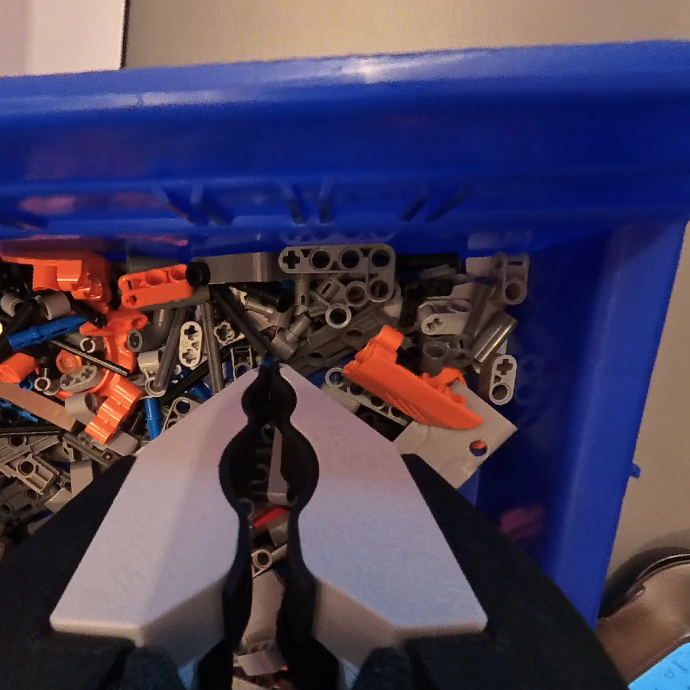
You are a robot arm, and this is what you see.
### Depth reading at the surface at (x=506, y=335)? Answer in cm. Leave out the unit.
14.8

### Tell which is farther away: the surface at (x=654, y=0) or the surface at (x=208, y=96).
surface at (x=654, y=0)

### Which one is closer up, the surface at (x=446, y=459) or the surface at (x=370, y=641)?
surface at (x=370, y=641)

### Give the depth of the surface at (x=526, y=389) relative to the camera. Answer in cm. Leave out the unit.
14.7

### How far is the surface at (x=643, y=147) from where the picture was taken? Answer in cm. Leave out the unit.
7.8

### Compute the norm of the vector from the surface at (x=654, y=0) to the surface at (x=370, y=641). Answer in cm. Leave out the unit.
18.4

